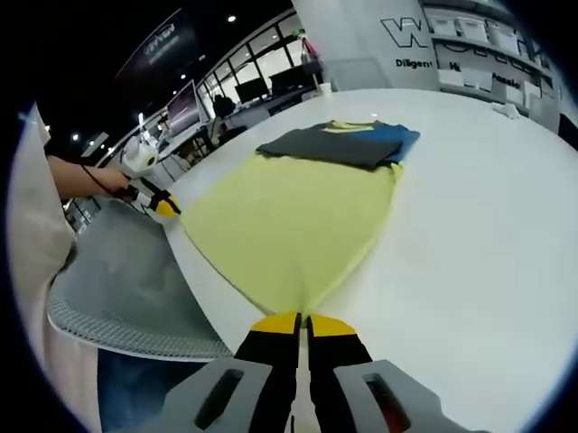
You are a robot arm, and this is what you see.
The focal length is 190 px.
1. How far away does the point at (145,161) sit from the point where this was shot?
By my estimate, the point at (145,161) is 27.7 cm from the camera.
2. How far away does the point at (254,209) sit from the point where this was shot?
By my estimate, the point at (254,209) is 27.0 cm from the camera.
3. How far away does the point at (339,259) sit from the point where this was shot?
By my estimate, the point at (339,259) is 16.6 cm from the camera.
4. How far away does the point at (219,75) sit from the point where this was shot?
By my estimate, the point at (219,75) is 394.6 cm from the camera.
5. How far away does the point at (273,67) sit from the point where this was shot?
By my estimate, the point at (273,67) is 307.2 cm from the camera.
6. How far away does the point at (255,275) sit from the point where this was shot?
By my estimate, the point at (255,275) is 18.5 cm from the camera.
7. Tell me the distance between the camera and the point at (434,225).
From the viewpoint of this photo, the point at (434,225) is 15.5 cm away.
